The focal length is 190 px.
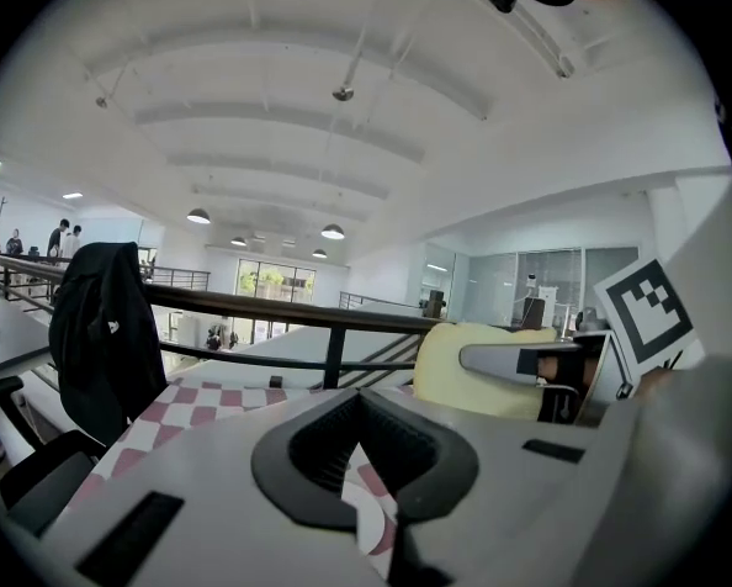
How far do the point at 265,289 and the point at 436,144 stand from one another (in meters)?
6.20

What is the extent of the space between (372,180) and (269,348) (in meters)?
3.95

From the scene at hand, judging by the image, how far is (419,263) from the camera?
3.65 metres

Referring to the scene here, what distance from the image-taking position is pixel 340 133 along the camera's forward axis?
2.55m

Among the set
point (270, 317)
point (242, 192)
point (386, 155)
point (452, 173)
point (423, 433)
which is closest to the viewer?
point (423, 433)

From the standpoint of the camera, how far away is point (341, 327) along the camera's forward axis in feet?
2.31

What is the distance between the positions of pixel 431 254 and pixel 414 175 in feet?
5.55

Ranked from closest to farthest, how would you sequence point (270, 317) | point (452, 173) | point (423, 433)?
point (423, 433), point (270, 317), point (452, 173)

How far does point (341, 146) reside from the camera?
2.87 meters

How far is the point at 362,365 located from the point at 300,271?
597.7cm

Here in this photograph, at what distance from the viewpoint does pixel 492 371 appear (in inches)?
5.17

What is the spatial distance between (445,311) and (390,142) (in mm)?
3599

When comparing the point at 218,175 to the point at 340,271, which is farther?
the point at 340,271

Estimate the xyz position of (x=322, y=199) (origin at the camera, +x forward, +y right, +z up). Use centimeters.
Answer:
(464.0, -116.0, 255.7)

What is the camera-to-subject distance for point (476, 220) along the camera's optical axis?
2103 mm

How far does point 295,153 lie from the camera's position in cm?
308.7

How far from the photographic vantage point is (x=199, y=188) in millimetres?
3571

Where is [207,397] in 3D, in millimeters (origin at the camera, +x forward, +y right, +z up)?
(385, -453, -298)

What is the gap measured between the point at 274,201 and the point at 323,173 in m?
1.72

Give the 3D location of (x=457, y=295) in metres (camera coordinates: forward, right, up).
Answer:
(4.122, 2.152, -0.034)

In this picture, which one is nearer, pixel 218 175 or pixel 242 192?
pixel 218 175

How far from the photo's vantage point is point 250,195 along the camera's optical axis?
4.16m

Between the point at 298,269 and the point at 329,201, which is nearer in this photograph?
the point at 329,201
